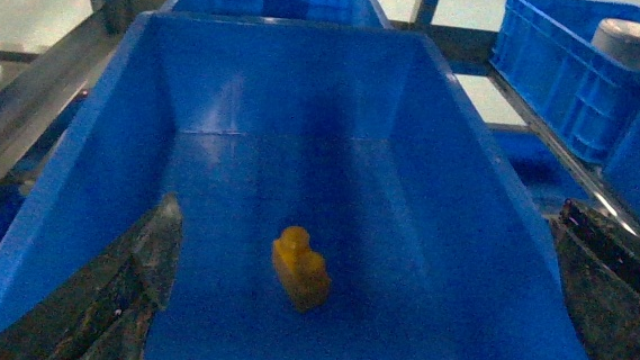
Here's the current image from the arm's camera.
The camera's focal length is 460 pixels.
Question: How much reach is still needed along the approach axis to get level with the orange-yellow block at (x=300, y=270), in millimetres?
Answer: 221

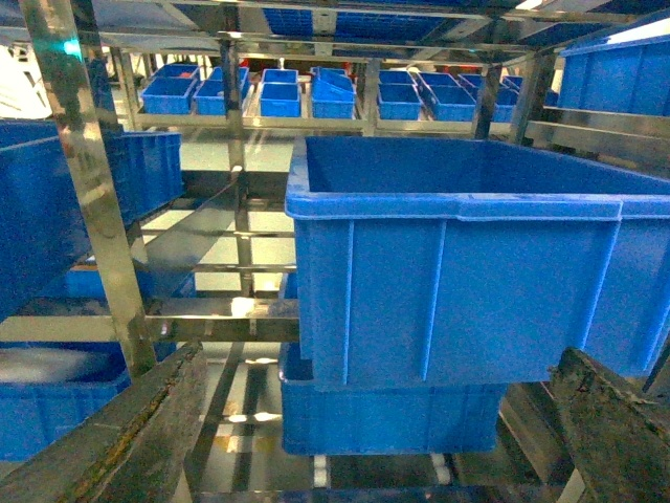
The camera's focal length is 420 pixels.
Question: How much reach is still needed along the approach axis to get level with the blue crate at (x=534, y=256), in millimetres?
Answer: 201

